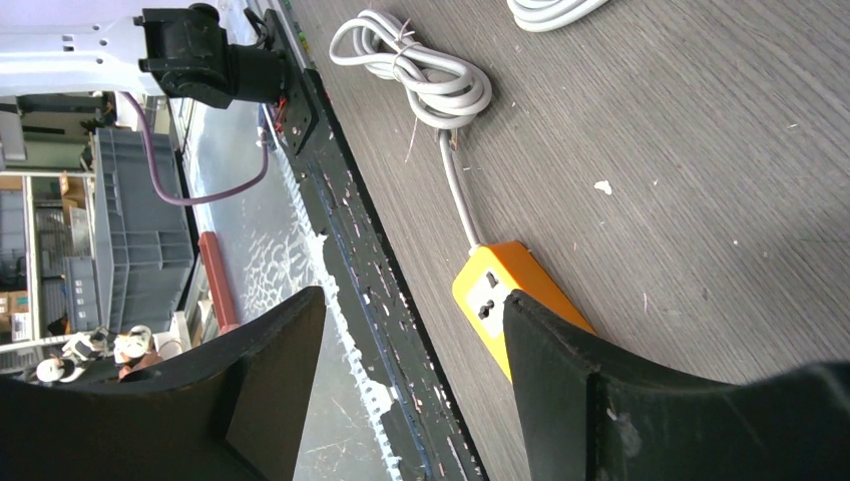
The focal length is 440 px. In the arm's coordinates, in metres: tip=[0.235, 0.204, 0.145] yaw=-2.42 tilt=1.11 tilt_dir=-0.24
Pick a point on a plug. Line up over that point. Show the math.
Plug: at (503, 270)
Where the gripper would land: (602, 269)
Gap right in the picture ≈ -0.046 m
Gap up in the picture ≈ -0.002 m
Picture right, in the arm's axes = (cos(yaw), sin(yaw)) = (cos(-2.42), sin(-2.42)) = (-0.751, -0.661)
Picture up, in the arm's axes = (-sin(yaw), cos(yaw)) = (0.661, -0.751)
Move = gap right * picture right + gap up * picture up = -0.046 * (-0.751, -0.661) + (-0.002) * (0.661, -0.751) = (0.033, 0.032) m
Goal = tip + move = (0.235, 0.204) + (0.033, 0.032) = (0.268, 0.236) m
Length of the move = sqrt(0.033^2 + 0.032^2) = 0.046 m
Lined up before the move (within 0.02 m)? 0.046 >= 0.02, so no
